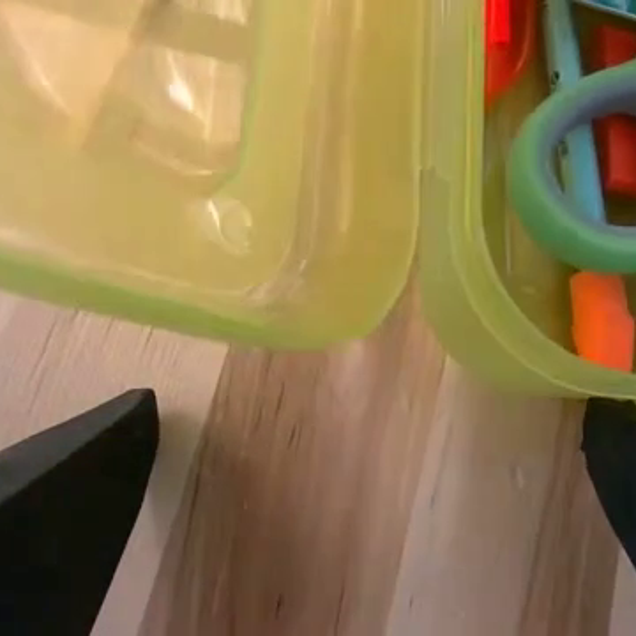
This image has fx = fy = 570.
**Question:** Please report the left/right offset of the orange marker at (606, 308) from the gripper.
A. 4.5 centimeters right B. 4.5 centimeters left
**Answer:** A

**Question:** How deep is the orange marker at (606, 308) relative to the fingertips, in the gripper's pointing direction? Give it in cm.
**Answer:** 1.2 centimeters

